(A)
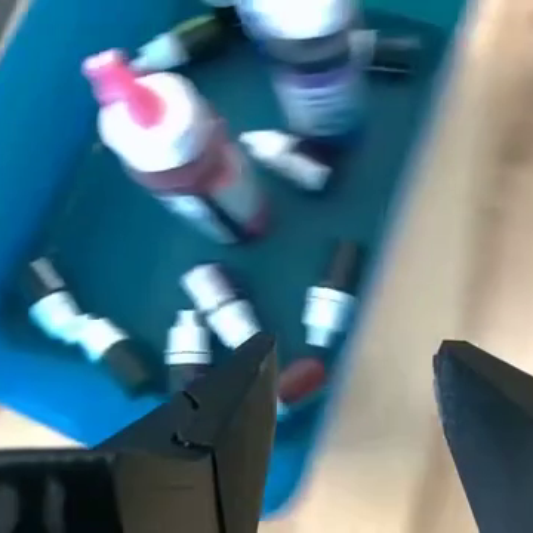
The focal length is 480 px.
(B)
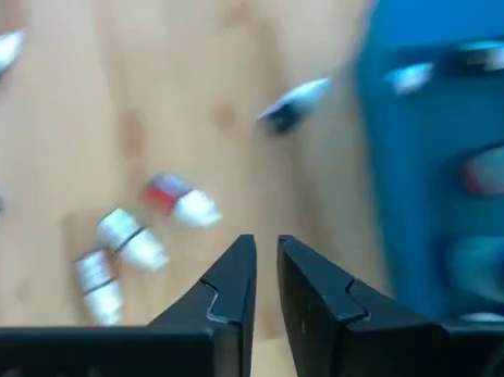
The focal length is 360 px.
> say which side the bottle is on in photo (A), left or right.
left
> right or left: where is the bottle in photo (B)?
left
